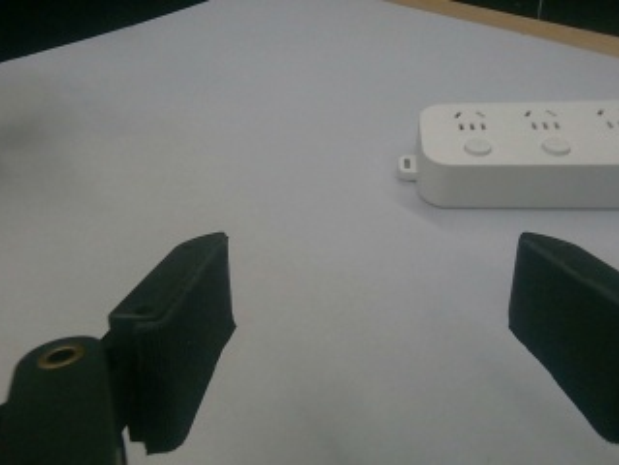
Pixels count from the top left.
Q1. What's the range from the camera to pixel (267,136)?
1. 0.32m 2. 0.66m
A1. 1

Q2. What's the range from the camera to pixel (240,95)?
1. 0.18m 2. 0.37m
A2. 2

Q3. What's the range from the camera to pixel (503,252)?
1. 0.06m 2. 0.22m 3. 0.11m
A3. 2

